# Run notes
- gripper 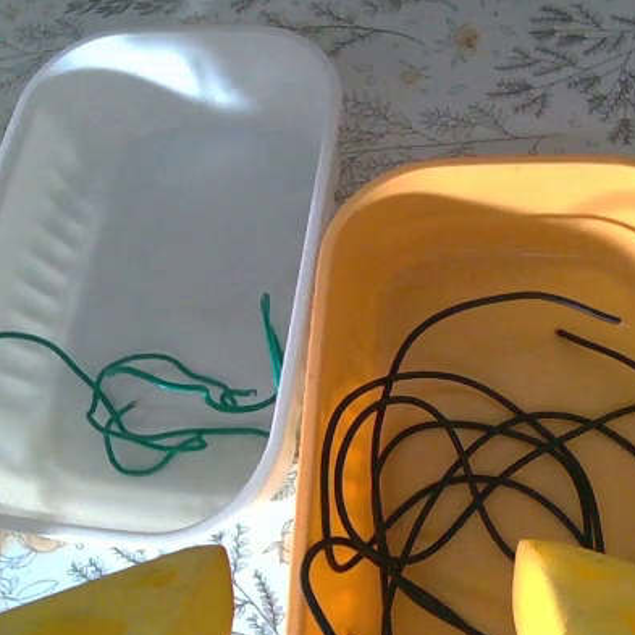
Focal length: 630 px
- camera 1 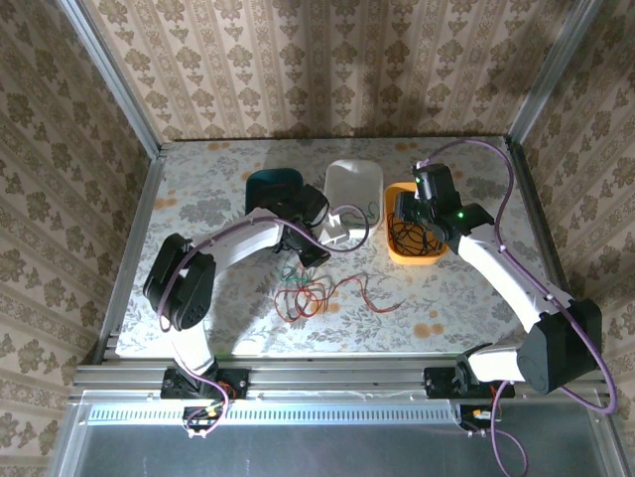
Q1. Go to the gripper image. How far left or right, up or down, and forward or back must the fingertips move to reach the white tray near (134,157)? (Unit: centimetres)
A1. 13.3 centimeters left, 1.0 centimeters up and 30.7 centimeters forward in the hand's frame.

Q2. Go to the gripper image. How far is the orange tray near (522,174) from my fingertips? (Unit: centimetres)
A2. 21.0 centimeters in a straight line.

